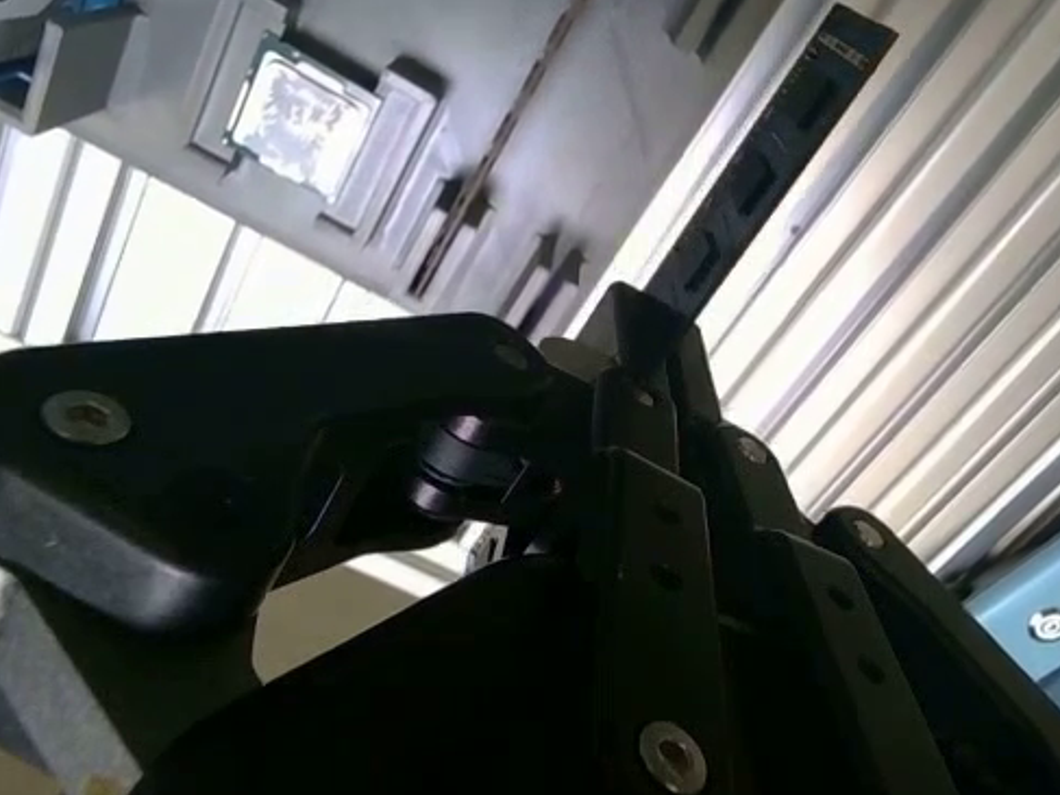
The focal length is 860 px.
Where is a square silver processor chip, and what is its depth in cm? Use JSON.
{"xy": [301, 120], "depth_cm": 25.4}
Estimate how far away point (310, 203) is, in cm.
27.3
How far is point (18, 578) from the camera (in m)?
0.067
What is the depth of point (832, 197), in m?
0.283
